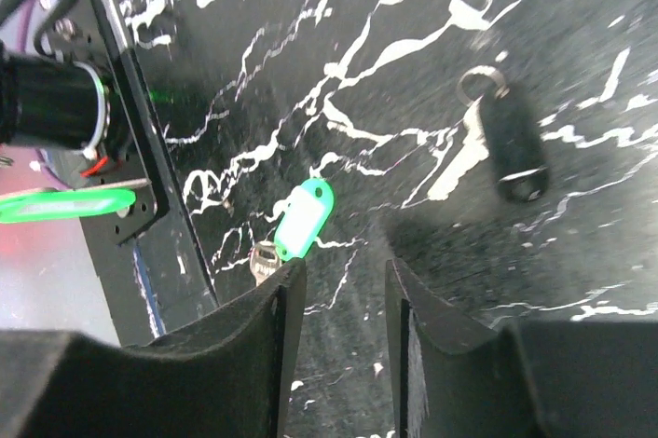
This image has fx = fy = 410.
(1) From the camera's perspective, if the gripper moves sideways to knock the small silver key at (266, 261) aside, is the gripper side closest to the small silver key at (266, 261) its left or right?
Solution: Left.
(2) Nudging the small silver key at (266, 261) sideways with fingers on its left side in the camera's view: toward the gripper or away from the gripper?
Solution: Toward the gripper.
